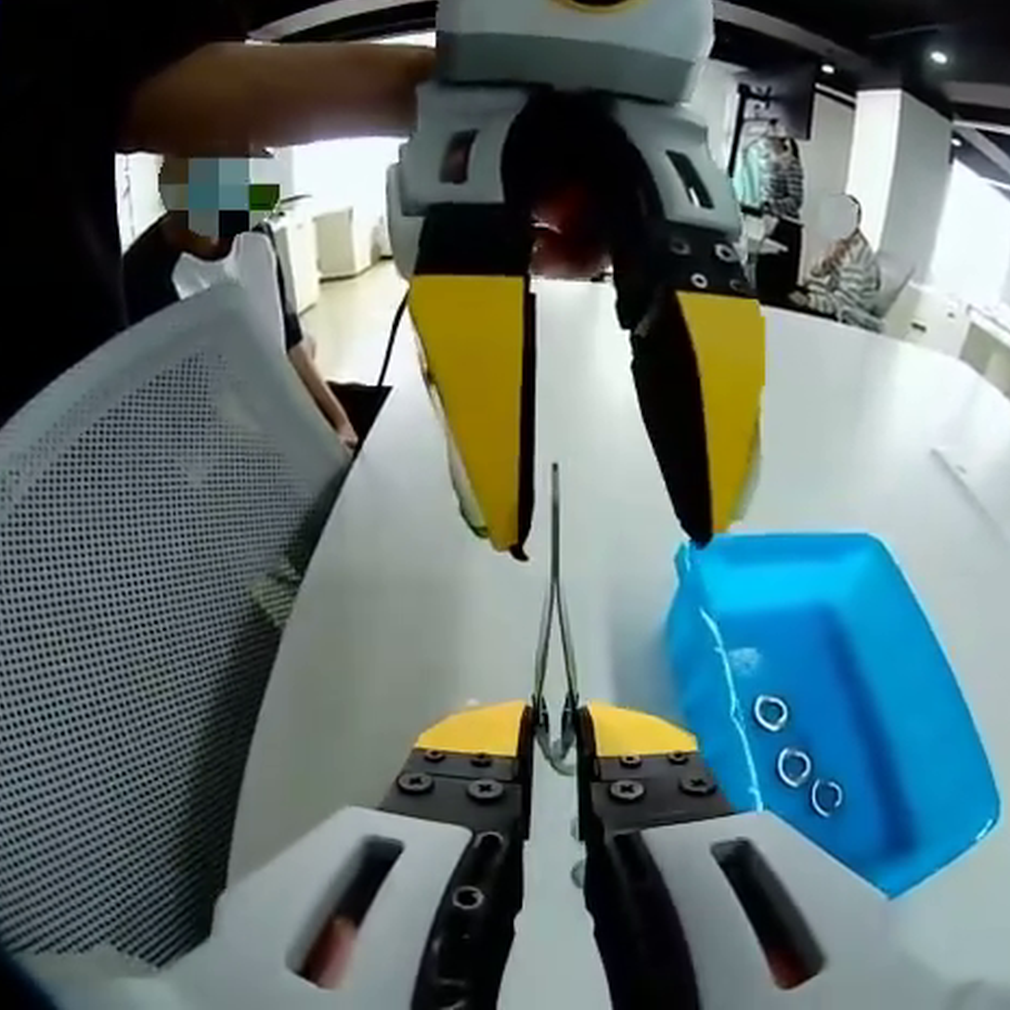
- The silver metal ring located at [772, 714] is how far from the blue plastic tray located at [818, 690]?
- approximately 3.2 cm
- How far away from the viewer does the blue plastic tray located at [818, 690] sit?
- approximately 18.8 cm
